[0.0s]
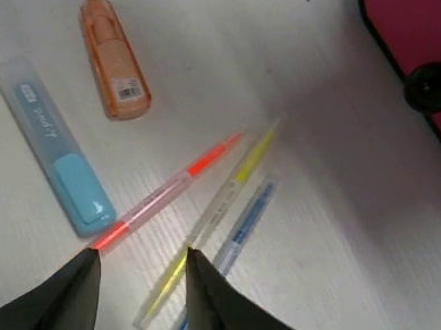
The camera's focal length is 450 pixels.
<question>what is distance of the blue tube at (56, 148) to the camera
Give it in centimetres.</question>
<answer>25.3 cm, roughly.</answer>
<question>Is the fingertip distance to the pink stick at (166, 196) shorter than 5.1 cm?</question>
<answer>No.</answer>
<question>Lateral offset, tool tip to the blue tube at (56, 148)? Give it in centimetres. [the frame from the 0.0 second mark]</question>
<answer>Around 5.4 cm to the left.</answer>
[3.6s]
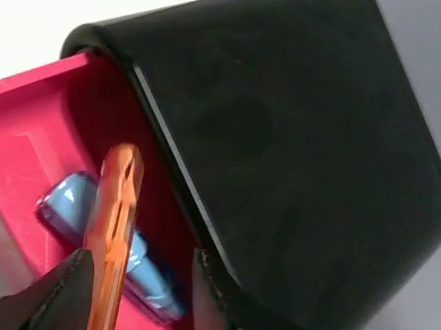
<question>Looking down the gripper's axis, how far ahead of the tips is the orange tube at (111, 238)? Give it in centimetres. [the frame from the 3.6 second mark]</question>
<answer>1.2 cm forward.</answer>
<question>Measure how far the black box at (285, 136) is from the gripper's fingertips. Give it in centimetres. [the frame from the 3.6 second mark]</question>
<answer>9.9 cm in a straight line.</answer>
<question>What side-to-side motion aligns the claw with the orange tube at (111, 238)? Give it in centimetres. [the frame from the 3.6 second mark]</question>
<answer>Looks like 1.1 cm to the left.</answer>
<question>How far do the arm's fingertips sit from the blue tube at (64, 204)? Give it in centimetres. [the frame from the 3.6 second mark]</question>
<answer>5.1 cm away.</answer>
